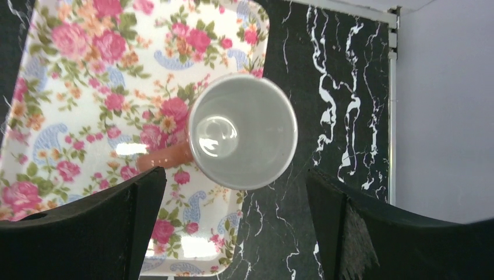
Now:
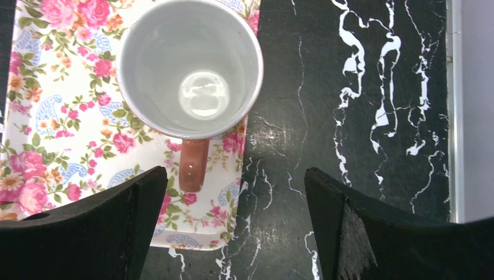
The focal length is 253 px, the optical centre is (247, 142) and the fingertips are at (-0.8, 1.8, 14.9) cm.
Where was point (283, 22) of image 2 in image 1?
[278, 77]
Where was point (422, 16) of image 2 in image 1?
[374, 85]
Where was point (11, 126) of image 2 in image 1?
[7, 156]
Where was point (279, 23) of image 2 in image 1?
[275, 77]
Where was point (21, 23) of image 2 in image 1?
[32, 50]
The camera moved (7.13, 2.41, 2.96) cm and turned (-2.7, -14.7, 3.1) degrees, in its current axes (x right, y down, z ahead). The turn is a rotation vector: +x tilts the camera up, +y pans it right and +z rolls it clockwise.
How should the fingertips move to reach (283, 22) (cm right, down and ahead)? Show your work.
Match in image 1: (278, 77)
Lens distortion: small
With the camera's turn undone = (278, 77) rotated by (2.7, 14.7, -3.1) degrees = (344, 56)
Parallax in x = 344 − 283 = 61 px
Pixels from centre = 344 − 247 = 97 px
Depth = (focal length × move right − pixels from centre × move ahead) ÷ parallax = (253 × 7.13 − 97 × 2.96) ÷ 61 = (1803.89 − 287.12) ÷ 61 = 1516.77 ÷ 61 = 24.9 cm
Right of the camera = (x − centre x) × depth ÷ focal length = (283 − 247) × 24.9 ÷ 253 = 3.5 cm
Down from the camera = (y − centre y) × depth ÷ focal length = (22 − 142) × 24.9 ÷ 253 = -11.8 cm
From the fingertips = (right, down, depth) − fingertips = (3.5, -11.8, 24.9) − (-0.8, 1.8, 14.9) = (4.3, -13.6, 10.0) cm
If I closed now, would that point be between the fingertips? no
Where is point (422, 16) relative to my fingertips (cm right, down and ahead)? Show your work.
Match in image 1: (374, 85)
Lens distortion: small
With the camera's turn undone = (374, 85) rotated by (2.7, 14.7, -3.1) degrees = (468, 50)
Parallax in x = 468 − 422 = 46 px
Pixels from centre = 468 − 247 = 221 px
Depth = (focal length × move right − pixels from centre × move ahead) ÷ parallax = (253 × 7.13 − 221 × 2.96) ÷ 46 = (1803.89 − 654.16) ÷ 46 = 1149.73 ÷ 46 = 25.0 cm
Right of the camera ≈ 17.5 cm
Down from the camera ≈ -12.6 cm
From the fingertips = (right, down, depth) − fingertips = (17.5, -12.6, 25.0) − (-0.8, 1.8, 14.9) = (18.3, -14.4, 10.1) cm
If I closed now, would that point be between the fingertips? no
